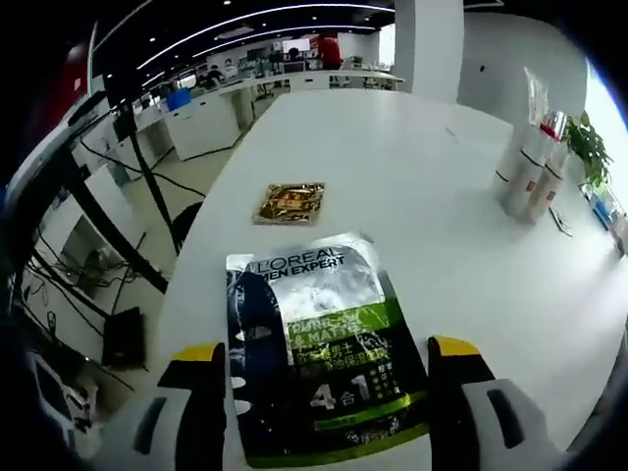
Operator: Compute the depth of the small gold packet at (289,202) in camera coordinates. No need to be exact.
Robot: 8 in
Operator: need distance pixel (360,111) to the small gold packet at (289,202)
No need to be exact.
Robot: 15 in
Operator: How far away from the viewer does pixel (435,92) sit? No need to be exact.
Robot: 68 in
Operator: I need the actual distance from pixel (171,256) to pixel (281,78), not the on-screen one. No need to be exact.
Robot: 81 in
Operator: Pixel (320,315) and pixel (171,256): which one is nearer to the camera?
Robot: pixel (320,315)
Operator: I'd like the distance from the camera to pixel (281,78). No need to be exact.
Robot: 65 in
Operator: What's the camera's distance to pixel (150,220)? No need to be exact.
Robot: 56 in
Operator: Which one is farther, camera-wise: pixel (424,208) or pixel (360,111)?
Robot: pixel (360,111)
